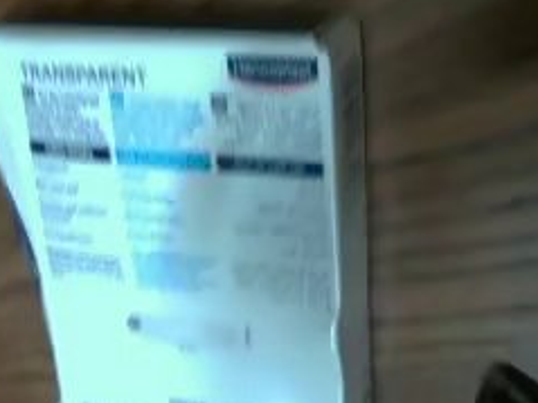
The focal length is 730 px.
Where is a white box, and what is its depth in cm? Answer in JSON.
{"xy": [174, 136], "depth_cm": 13.7}
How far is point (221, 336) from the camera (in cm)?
15.0
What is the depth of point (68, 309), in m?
0.166
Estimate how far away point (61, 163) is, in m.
0.151
